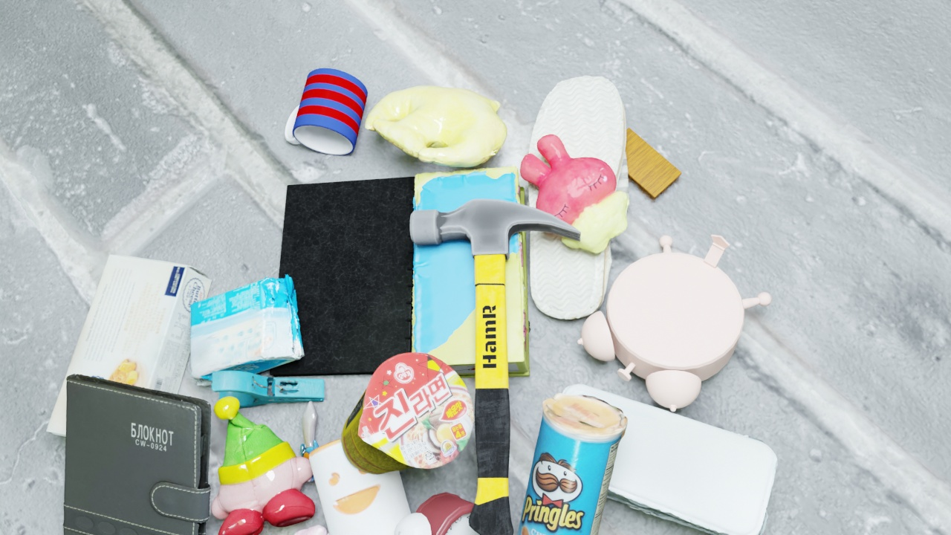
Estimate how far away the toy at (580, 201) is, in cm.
70.8
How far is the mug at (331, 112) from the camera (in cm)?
83.1
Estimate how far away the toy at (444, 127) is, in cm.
78.0
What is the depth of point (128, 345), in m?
0.741
